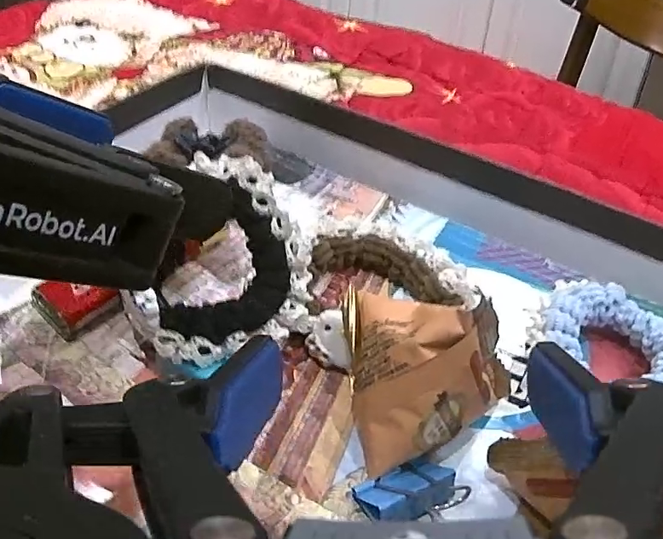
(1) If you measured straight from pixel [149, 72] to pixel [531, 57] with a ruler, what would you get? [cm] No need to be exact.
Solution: 143 cm.
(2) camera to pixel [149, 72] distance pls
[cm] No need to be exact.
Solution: 39 cm.
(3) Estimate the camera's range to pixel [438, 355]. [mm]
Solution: 166 mm.
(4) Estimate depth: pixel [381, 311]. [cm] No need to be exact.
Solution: 19 cm.
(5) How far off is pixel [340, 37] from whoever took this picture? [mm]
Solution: 464 mm.
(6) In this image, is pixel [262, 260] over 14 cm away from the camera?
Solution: Yes.
